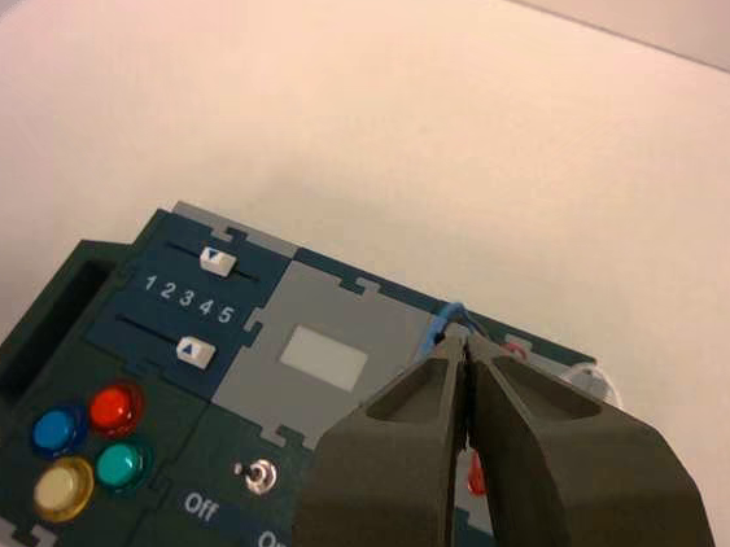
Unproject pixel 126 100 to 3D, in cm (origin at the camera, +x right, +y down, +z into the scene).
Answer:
(-23.3, -17.2, 57.2)

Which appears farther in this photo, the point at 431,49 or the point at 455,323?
the point at 431,49

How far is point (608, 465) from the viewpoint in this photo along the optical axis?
0.228 ft

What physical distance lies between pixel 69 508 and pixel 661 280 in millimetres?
410

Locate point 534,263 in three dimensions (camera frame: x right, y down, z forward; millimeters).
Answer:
(134, -8, 419)

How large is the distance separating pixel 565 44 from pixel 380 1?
0.199m

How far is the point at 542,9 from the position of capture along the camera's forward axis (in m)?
0.528

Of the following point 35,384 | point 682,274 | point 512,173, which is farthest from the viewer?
point 512,173

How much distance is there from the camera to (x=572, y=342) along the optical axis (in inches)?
15.30

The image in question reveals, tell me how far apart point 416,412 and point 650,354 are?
34.6 centimetres

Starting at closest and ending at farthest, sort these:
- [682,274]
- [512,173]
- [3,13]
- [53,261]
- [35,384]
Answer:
1. [35,384]
2. [682,274]
3. [512,173]
4. [53,261]
5. [3,13]

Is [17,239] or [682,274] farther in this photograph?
[17,239]

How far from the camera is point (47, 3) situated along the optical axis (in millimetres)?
660

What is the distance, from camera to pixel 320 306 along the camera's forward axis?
1.130 ft

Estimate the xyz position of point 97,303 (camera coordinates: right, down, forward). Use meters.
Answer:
(-0.168, 0.019, 0.373)

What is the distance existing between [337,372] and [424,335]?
55 mm

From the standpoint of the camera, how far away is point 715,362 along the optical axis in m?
0.364

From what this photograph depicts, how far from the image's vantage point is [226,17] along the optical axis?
60.1 centimetres

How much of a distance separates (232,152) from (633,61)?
15.02 inches

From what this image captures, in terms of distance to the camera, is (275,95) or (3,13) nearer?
(275,95)

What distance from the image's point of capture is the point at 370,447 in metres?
0.079

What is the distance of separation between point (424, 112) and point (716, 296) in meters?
0.290

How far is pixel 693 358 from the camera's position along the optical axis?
36.8cm
